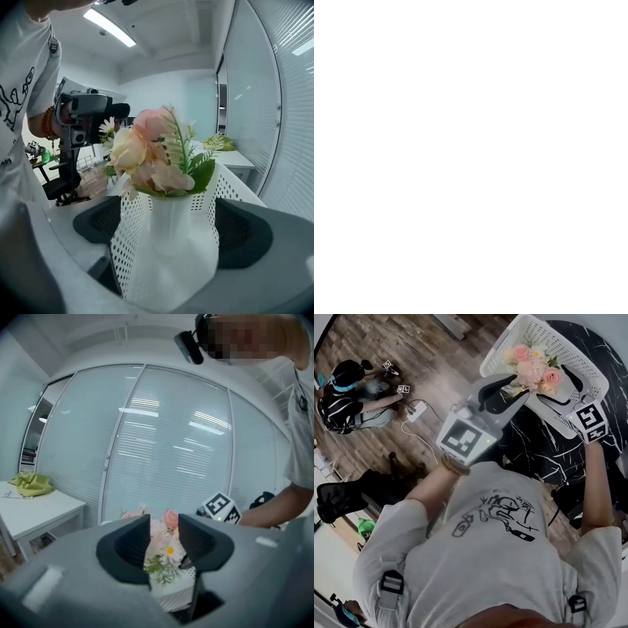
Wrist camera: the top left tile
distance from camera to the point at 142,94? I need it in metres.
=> Around 2.522 metres.
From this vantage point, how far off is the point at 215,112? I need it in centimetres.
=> Looks like 184.7 centimetres.
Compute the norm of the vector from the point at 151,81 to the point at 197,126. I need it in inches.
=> Approximately 73.6 inches.
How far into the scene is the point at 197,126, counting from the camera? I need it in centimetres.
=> 216.9 centimetres from the camera.
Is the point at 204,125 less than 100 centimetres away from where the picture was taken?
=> No.
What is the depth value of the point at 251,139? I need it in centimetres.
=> 53.9 centimetres, roughly.
